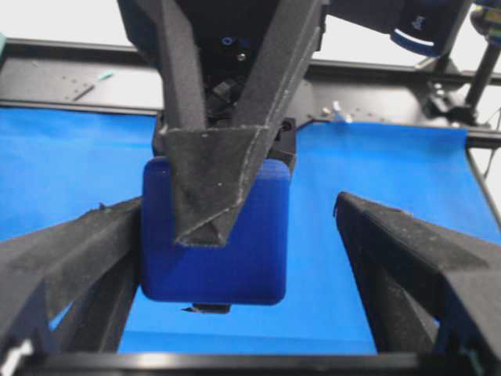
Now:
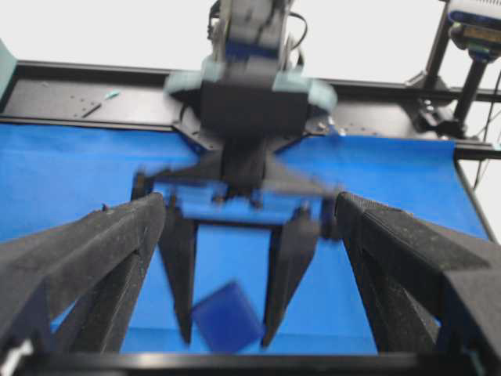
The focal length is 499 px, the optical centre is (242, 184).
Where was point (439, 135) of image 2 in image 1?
[450, 122]
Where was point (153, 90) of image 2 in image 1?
[148, 70]
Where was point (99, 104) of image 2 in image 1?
[92, 85]
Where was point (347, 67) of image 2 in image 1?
[354, 47]
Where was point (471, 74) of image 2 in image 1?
[485, 58]
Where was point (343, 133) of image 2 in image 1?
[349, 119]
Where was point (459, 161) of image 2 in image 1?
[471, 150]
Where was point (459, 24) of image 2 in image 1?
[481, 8]
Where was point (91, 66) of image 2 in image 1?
[85, 45]
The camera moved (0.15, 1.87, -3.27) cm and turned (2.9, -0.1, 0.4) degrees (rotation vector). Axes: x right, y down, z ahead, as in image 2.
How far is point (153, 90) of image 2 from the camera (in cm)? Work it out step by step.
In image 1: (148, 70)
Lens distortion: small
With the camera's turn undone = (148, 70) rotated by (-2.9, 0.1, -0.4) degrees = (149, 97)
Shift in y = 97 - 90 = 7 px, too small to triangulate
Depth ~ 82.2 cm
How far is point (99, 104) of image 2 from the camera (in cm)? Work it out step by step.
In image 1: (92, 85)
Lens distortion: small
With the camera's turn undone = (92, 85) rotated by (-2.9, 0.1, -0.4) degrees = (94, 112)
Shift in y = 112 - 104 = 8 px, too small to triangulate
Depth ~ 77.9 cm
